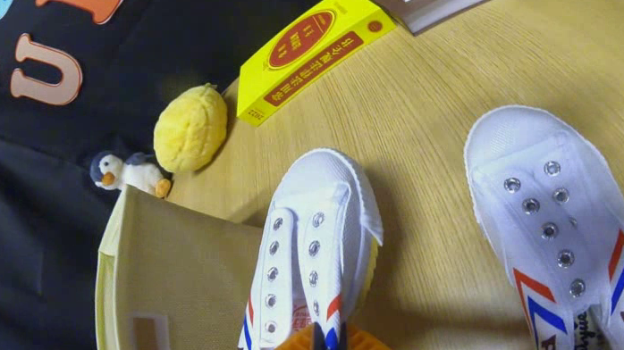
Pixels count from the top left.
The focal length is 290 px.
which one closer to camera, the small penguin toy at column 130, row 172 or the yellow box at column 310, row 55?
Answer:
The yellow box.
which one closer to camera, the yellow plush ball at column 190, row 129 or the white canvas shoe at column 310, row 253?
Answer:
The white canvas shoe.
which one closer to camera, the cream storage box at column 167, row 293 or the wooden table at column 444, row 132?
Answer:
The cream storage box.
which one closer to camera, the spot at column 431, row 339 or the spot at column 407, row 304?
Answer:
The spot at column 431, row 339.
which one closer to camera, the spot at column 515, row 94 or the spot at column 194, row 54?
Answer:
The spot at column 515, row 94.
which one closer to camera, the spot at column 146, row 116 or the spot at column 165, row 266?
Answer:
The spot at column 165, row 266.
the depth at the spot at column 264, row 52? Round it.
Answer:
Around 50 centimeters.
